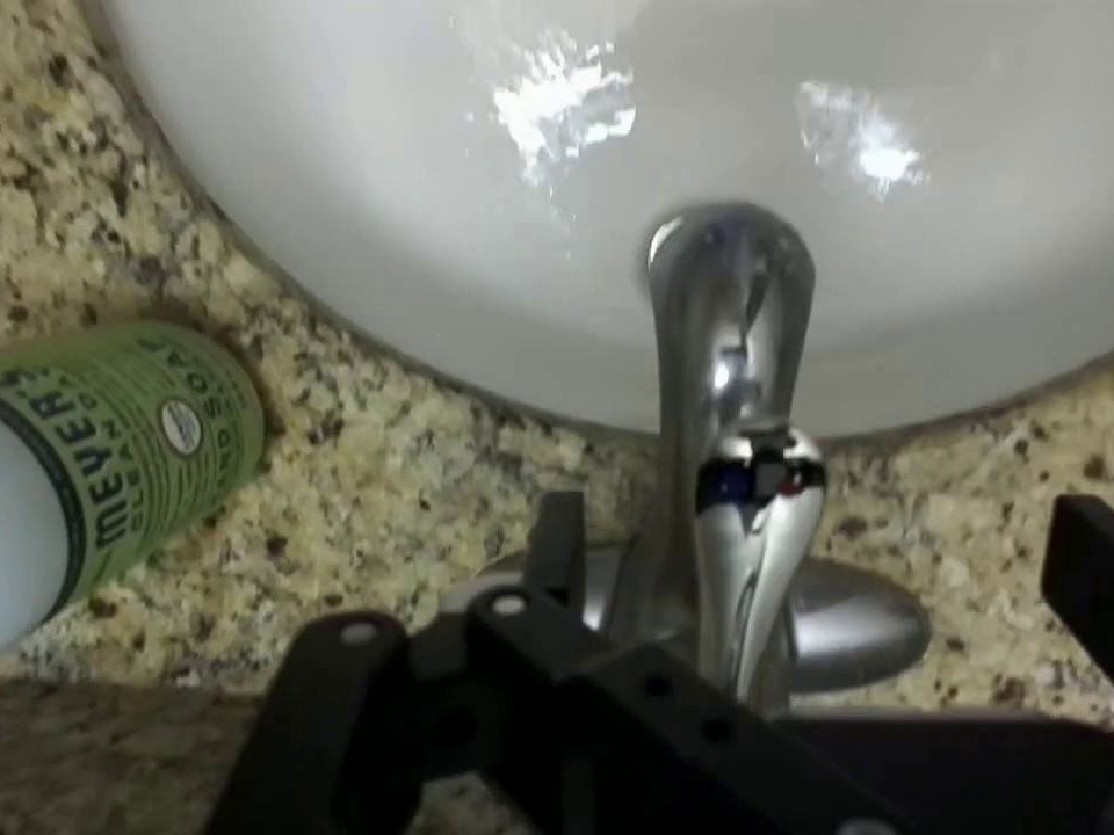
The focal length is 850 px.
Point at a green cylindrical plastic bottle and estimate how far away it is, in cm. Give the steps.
Pixel: (111, 457)
Opposite edges: (46, 336), (100, 582)
Apparent span = sqrt((100 - 46)^2 + (582 - 336)^2) = 252 px
Real span ≈ 6.4 cm
Depth = focal length * real span / apparent span = 850 * 6.4 / 252 = 21.6 cm
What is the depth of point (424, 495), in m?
0.280
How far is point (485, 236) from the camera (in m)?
0.267
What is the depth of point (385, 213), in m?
0.267
